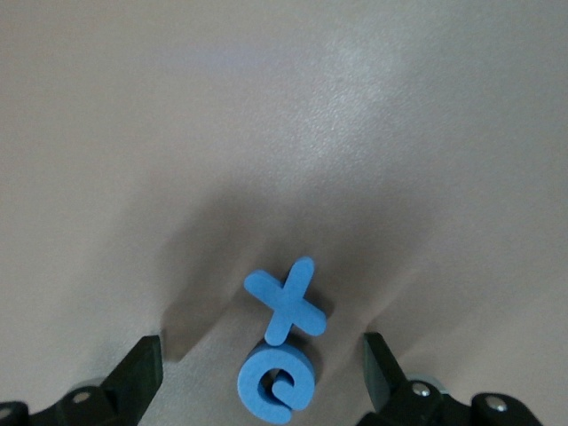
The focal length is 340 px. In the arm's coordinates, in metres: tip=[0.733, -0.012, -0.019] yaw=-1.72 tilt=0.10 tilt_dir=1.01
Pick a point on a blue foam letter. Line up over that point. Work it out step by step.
Blue foam letter: pixel (293, 395)
Going straight down, the gripper lands at: (263, 339)
Offset right in the image: about 0.016 m
Offset up in the image: about -0.014 m
Image right, in the arm's axes = (cos(yaw), sin(yaw)) = (cos(-1.72), sin(-1.72)) = (-0.149, -0.989)
Image up, in the arm's axes = (-sin(yaw), cos(yaw)) = (0.989, -0.149)
Move = offset right * image right + offset up * image up = 0.016 * (-0.149, -0.989) + (-0.014) * (0.989, -0.149) = (-0.016, -0.014) m
Goal = tip + move = (0.733, -0.012) + (-0.016, -0.014) = (0.717, -0.026) m
Length of the move = sqrt((-0.016)^2 + (-0.014)^2) = 0.021 m
Lined up before the move (within 0.02 m)? 0.021 >= 0.02, so no
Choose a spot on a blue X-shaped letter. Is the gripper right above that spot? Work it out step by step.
Blue X-shaped letter: pixel (285, 299)
Going straight down, the gripper lands at: (263, 339)
Offset right in the image: about 0.013 m
Offset up in the image: about 0.027 m
Image right, in the arm's axes = (cos(yaw), sin(yaw)) = (cos(-1.72), sin(-1.72)) = (-0.149, -0.989)
Image up, in the arm's axes = (-sin(yaw), cos(yaw)) = (0.989, -0.149)
Move = offset right * image right + offset up * image up = 0.013 * (-0.149, -0.989) + 0.027 * (0.989, -0.149) = (0.025, -0.017) m
Goal = tip + move = (0.733, -0.012) + (0.025, -0.017) = (0.758, -0.029) m
Length of the move = sqrt(0.025^2 + (-0.017)^2) = 0.030 m
Lined up (within 0.02 m)? 0.030 >= 0.02, so no
